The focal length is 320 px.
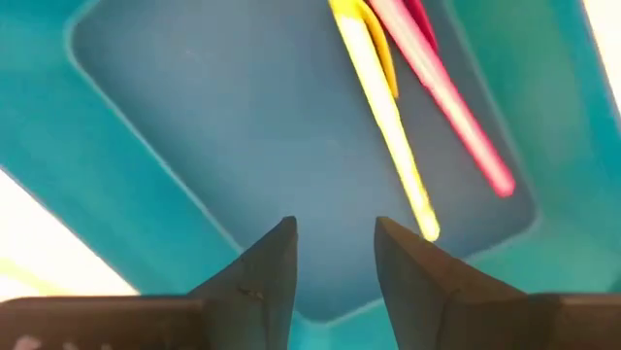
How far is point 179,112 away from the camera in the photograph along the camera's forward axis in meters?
0.170

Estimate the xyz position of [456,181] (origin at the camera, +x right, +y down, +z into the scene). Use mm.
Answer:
(83, 2, 175)

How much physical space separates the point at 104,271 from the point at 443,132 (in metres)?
0.237

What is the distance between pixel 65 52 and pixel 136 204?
0.085m

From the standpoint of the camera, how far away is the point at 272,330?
61 mm

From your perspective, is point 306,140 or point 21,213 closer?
point 306,140

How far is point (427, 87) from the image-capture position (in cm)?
14.9

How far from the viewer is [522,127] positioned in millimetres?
160

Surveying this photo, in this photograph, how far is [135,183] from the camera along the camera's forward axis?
0.162m

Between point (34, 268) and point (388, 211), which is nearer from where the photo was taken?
point (388, 211)

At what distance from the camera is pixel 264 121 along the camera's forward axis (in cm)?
16.9

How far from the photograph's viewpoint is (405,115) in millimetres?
161

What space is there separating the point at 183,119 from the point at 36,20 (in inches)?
2.96

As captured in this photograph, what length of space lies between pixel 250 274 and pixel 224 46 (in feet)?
0.418

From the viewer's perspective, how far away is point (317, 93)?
162mm

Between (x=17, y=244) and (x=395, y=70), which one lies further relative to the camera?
(x=17, y=244)

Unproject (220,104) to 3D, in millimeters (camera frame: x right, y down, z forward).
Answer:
(-46, -39, 167)
